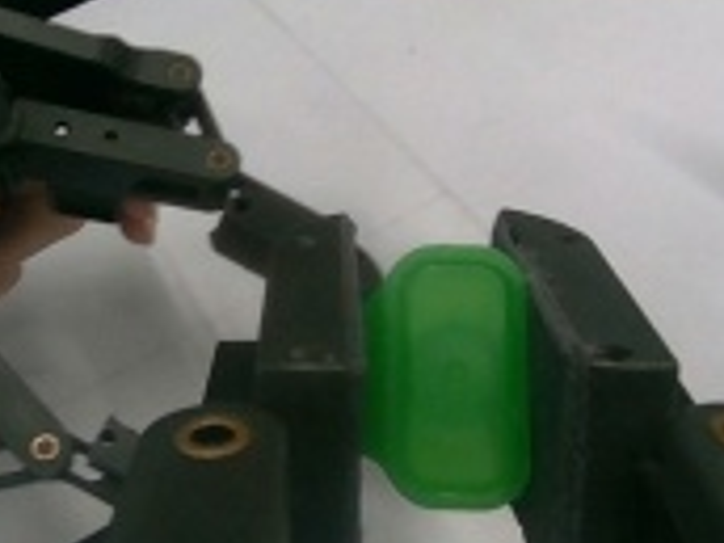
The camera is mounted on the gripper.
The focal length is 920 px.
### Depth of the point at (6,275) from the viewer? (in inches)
Approximately 9.3 inches

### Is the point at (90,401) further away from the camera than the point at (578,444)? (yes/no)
Yes

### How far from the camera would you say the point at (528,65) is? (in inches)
Approximately 12.8 inches

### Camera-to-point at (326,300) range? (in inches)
Approximately 3.5 inches

